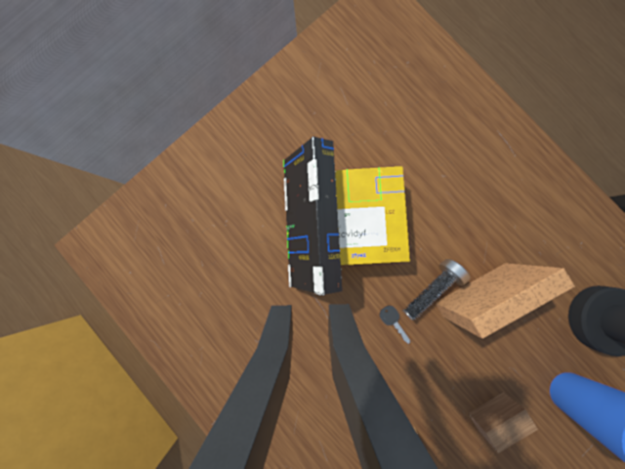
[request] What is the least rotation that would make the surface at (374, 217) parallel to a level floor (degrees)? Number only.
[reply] 0
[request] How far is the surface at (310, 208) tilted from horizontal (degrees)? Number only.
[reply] 57
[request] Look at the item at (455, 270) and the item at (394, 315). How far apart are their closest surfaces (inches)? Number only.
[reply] 0.4
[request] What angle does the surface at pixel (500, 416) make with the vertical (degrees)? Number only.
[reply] 1
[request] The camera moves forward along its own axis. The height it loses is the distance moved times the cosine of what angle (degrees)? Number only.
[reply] 3
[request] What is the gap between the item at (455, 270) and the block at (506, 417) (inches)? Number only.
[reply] 6.1
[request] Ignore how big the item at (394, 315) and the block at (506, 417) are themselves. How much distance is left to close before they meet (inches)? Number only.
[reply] 4.9
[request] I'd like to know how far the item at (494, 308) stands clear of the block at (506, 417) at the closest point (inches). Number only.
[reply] 5.1
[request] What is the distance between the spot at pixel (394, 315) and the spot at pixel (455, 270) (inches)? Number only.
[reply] 4.0
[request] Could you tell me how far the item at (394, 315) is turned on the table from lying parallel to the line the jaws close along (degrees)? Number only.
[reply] 56
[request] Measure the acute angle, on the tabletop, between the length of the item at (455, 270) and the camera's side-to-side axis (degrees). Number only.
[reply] 43
